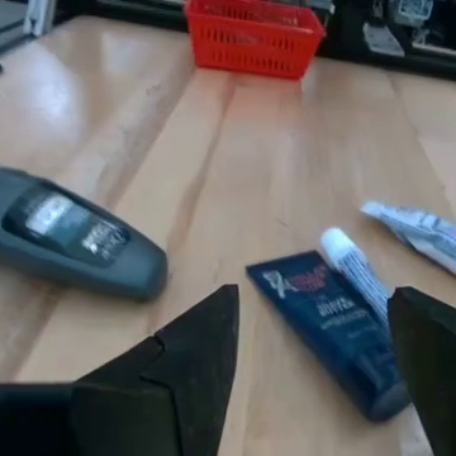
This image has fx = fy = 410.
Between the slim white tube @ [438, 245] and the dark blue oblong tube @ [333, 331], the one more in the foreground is the dark blue oblong tube.
